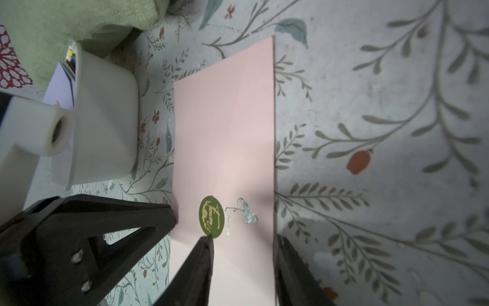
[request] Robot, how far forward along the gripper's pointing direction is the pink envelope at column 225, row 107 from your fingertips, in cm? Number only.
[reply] 6.9
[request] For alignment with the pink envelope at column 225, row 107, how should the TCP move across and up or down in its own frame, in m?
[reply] left by 0.015 / up by 0.056
